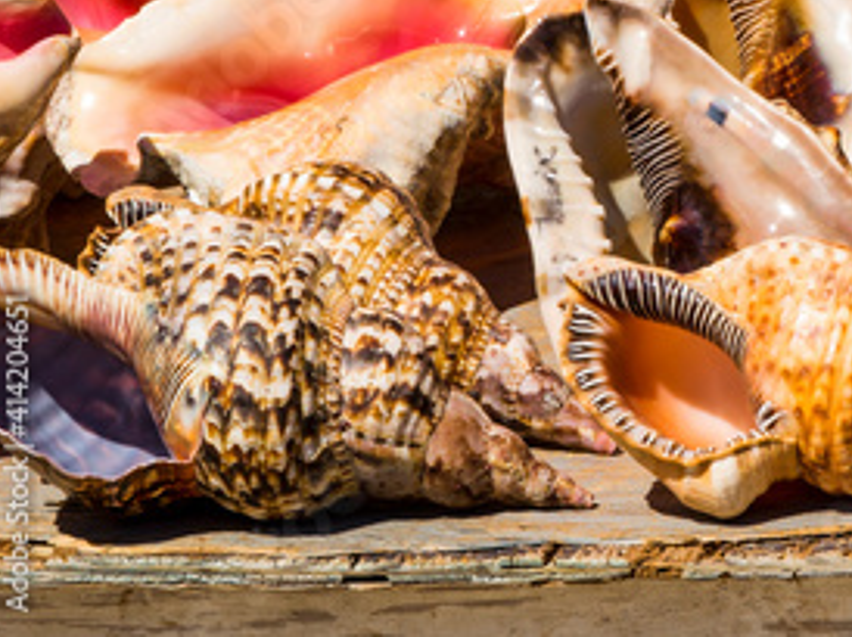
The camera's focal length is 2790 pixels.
For my lab report, what is the width of the shell lip @ (657, 309)? 6.0 centimetres
What is the longest dimension of the shell lip @ (657, 309)? 9.4 centimetres
How far does the white conch shell @ (259, 41) lie from the point of view of this shot? 128.7 centimetres
What depth does the camera see the seashell @ (794, 383) at? 102.5 centimetres
